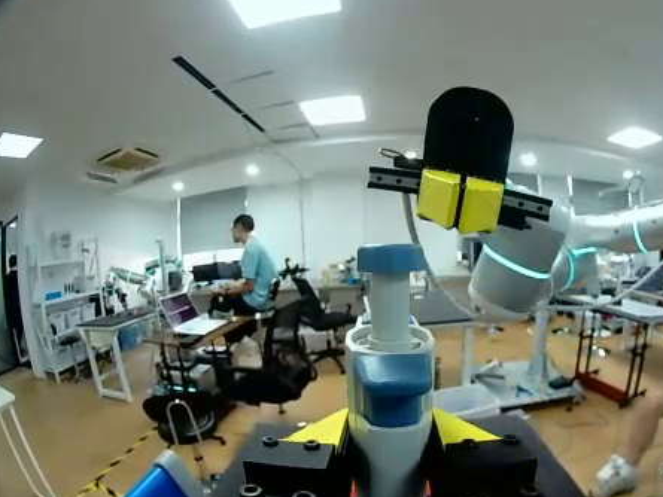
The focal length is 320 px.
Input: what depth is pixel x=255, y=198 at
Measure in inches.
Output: 224.6in
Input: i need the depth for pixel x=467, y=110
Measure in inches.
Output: 7.9in
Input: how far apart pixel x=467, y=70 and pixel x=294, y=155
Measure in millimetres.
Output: 2629mm
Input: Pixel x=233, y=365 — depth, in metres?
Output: 2.575m
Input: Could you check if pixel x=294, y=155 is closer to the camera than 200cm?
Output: No
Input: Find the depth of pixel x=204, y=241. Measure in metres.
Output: 5.900m
